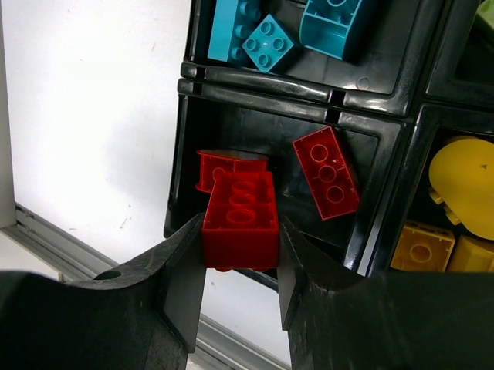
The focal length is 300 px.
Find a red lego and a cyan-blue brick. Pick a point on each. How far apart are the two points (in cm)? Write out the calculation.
Red lego: at (325, 166), depth ~ 21.9 cm
Cyan-blue brick: at (237, 17), depth ~ 22.1 cm
Gap across the image ~ 12.7 cm
Depth gap = 22.1 - 21.9 = 0.2 cm
Distance = sqrt(gap across the image**2 + depth gap**2) = sqrt(12.7**2 + 0.2**2) = 12.7 cm
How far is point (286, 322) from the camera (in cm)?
9.8
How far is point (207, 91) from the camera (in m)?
0.190
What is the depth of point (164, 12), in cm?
28.9
